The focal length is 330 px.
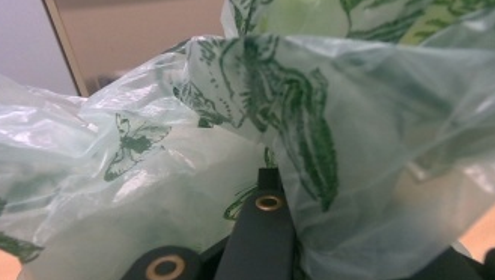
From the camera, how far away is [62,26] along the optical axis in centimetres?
119.3

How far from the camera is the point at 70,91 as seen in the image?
1.29 m

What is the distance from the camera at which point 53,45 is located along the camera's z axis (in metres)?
1.19

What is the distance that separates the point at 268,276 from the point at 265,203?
0.02m

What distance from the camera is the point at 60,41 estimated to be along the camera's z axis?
1.21m

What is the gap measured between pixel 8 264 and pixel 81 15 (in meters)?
1.13

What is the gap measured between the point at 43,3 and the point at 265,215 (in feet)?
4.37

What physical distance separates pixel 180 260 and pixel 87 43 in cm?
139.0

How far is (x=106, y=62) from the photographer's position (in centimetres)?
133.9

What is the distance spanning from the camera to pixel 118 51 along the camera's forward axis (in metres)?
1.34

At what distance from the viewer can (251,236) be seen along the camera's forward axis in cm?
6.8

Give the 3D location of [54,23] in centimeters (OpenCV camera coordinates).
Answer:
(-66.4, -40.5, 117.4)

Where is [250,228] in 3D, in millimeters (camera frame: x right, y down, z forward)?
(1, 19, 70)

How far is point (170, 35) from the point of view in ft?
4.59
